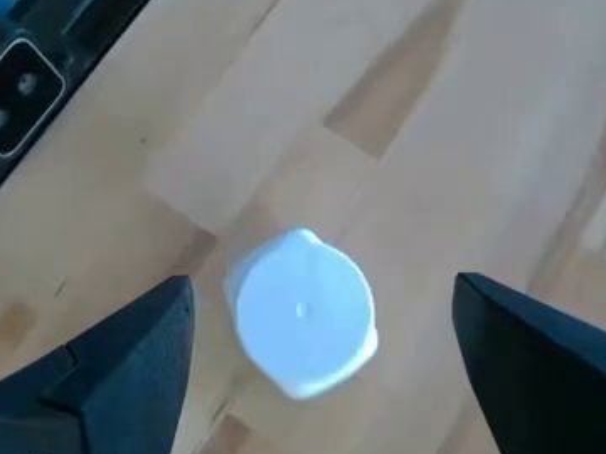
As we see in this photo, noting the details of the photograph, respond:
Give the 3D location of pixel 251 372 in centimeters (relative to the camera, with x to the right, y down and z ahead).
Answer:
(-2.1, 6.0, 22.6)

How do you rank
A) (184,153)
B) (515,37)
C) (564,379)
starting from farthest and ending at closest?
(515,37) > (184,153) > (564,379)

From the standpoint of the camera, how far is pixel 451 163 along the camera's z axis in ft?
0.812

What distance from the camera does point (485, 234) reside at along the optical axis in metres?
0.243

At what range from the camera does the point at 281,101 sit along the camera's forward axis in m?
0.247

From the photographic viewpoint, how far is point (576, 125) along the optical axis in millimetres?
254

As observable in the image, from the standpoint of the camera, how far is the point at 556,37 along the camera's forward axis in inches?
10.26

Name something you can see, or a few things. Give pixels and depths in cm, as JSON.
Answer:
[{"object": "white bottle", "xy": [305, 313], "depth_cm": 15.3}]

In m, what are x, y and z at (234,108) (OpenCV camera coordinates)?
(-0.031, -0.054, 0.244)

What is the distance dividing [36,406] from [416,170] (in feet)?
0.687

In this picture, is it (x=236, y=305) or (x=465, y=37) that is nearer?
(x=236, y=305)

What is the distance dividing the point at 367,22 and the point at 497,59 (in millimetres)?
63

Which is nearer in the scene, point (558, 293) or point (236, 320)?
point (236, 320)

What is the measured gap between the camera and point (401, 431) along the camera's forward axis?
0.227m

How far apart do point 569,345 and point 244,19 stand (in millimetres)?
219

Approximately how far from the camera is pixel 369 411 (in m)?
0.227

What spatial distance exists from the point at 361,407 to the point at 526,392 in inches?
5.99

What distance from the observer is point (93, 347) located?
0.072 m
